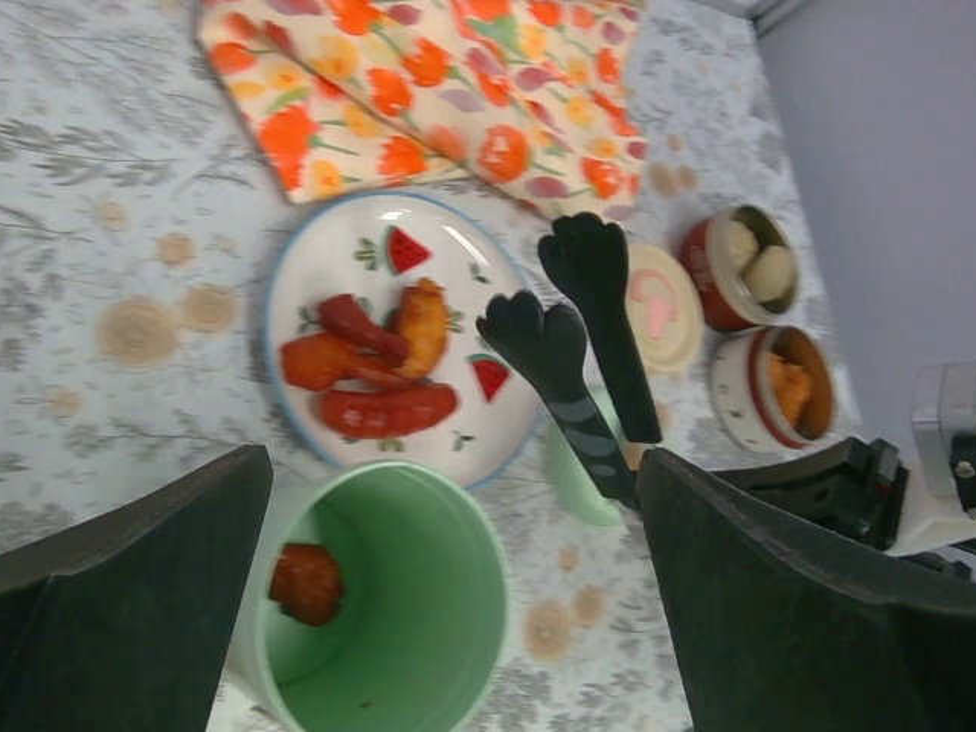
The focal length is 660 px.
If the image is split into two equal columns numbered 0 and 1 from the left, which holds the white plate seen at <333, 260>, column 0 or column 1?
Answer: column 0
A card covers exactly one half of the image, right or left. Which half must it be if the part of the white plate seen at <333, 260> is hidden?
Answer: left
